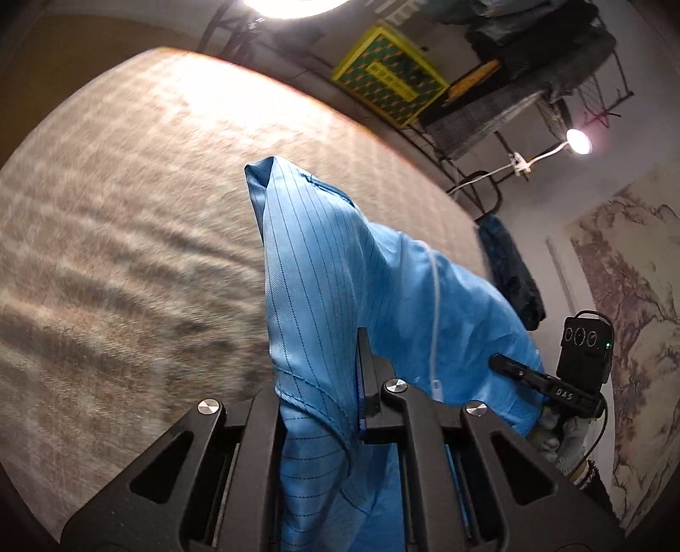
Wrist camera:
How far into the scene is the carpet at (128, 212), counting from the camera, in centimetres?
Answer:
14.5 centimetres from the camera.
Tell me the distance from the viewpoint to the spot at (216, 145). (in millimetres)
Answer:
Around 220 millimetres.
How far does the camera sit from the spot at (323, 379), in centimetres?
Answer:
Looks like 8.0 centimetres.
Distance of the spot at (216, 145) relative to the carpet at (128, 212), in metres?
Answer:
It's about 0.116 metres.
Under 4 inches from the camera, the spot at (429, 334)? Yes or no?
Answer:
no
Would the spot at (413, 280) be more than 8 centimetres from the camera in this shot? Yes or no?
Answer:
yes
